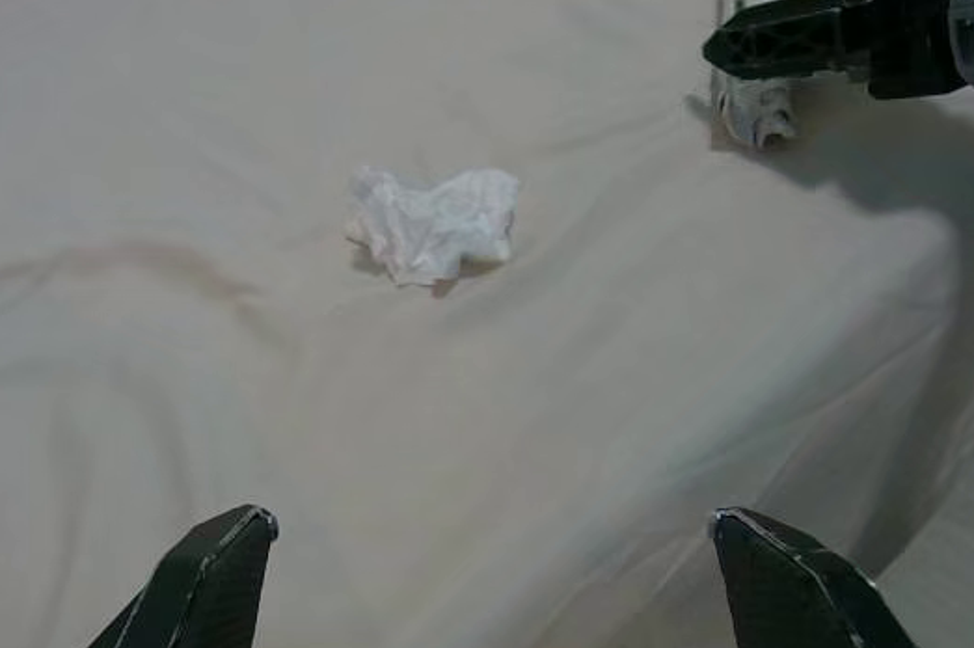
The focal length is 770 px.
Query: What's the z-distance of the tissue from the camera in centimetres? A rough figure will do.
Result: 33 cm from the camera.
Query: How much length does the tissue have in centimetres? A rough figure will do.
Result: Around 7 cm, longest side.
